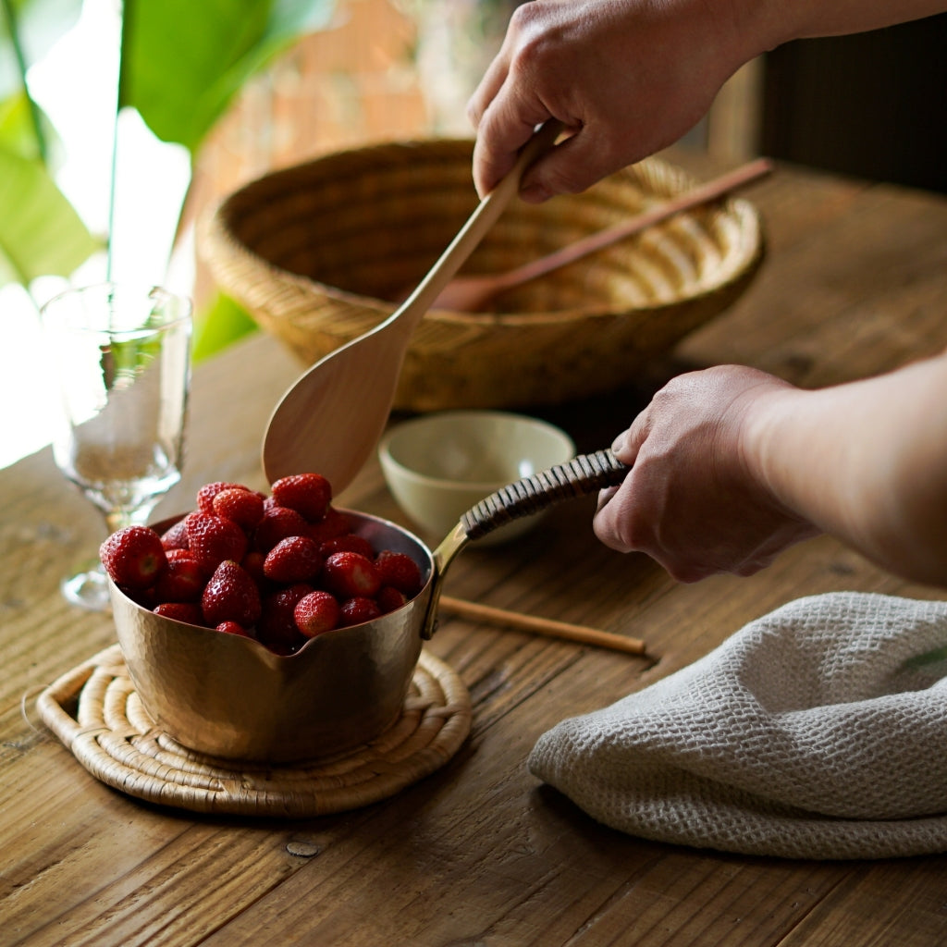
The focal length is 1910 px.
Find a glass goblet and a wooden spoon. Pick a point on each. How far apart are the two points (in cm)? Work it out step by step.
Glass goblet: pixel (119, 402), depth ~ 98.2 cm
Wooden spoon: pixel (373, 362), depth ~ 98.8 cm
Difference in the image plane ~ 13.2 cm
Depth difference = 98.8 - 98.2 = 0.6 cm
Distance = sqrt(difference in the image plane**2 + depth difference**2) = sqrt(13.2**2 + 0.6**2) = 13.2 cm
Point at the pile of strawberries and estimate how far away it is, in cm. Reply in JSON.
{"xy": [262, 564], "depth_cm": 87.6}
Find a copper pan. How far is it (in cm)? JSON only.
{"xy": [330, 663], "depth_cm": 83.6}
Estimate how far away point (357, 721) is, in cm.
86.6
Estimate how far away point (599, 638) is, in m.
0.982
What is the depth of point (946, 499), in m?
0.701
